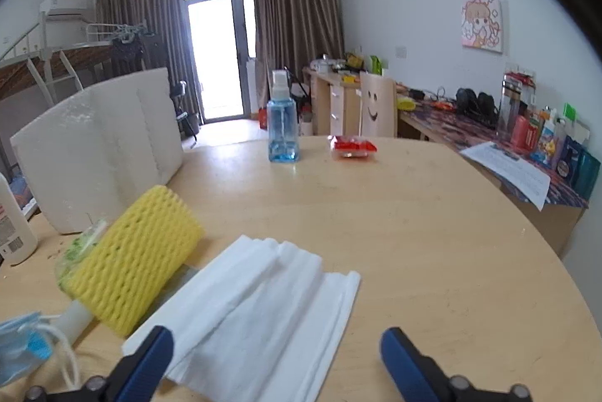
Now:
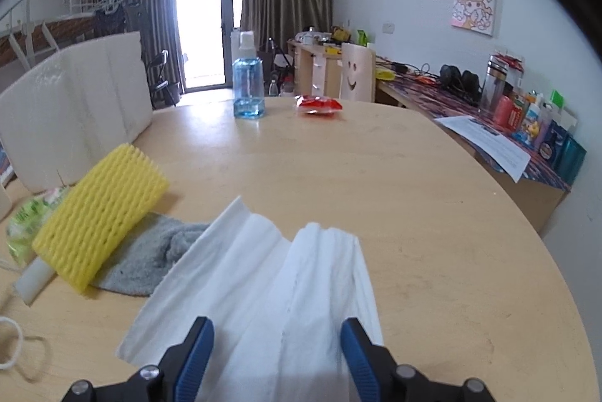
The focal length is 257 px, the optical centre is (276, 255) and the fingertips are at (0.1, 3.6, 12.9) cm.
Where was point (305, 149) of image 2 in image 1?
[346, 198]
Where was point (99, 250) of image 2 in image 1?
[143, 295]
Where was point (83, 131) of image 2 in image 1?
[115, 173]
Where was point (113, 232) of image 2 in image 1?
[154, 278]
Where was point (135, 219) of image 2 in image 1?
[174, 265]
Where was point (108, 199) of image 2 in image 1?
[147, 242]
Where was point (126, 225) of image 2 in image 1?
[166, 271]
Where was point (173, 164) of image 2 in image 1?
[211, 211]
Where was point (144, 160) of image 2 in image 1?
[178, 203]
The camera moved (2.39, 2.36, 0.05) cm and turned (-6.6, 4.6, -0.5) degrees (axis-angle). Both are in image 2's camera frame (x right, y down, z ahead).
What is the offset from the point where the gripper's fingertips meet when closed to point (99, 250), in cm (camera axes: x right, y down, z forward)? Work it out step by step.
Match in image 1: (143, 295)
Lens distortion: too large to triangulate
Estimated depth ≈ 13.9 cm
Right of the camera ≈ -11.7 cm
Down from the camera ≈ -0.3 cm
Offset = (right, down, depth) − fingertips = (-11.7, -0.3, 13.9) − (0.1, 3.6, 12.9) = (-11.8, -3.9, 1.0) cm
If I closed now, would that point be between the fingertips? no
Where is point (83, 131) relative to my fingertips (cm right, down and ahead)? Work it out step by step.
Match in image 1: (115, 173)
Lens distortion: too large to triangulate
Estimated depth ≈ 18.5 cm
Right of the camera ≈ -20.0 cm
Down from the camera ≈ -12.8 cm
Offset = (right, down, depth) − fingertips = (-20.0, -12.8, 18.5) − (0.1, 3.6, 12.9) = (-20.1, -16.4, 5.6) cm
If I closed now, would that point be between the fingertips? no
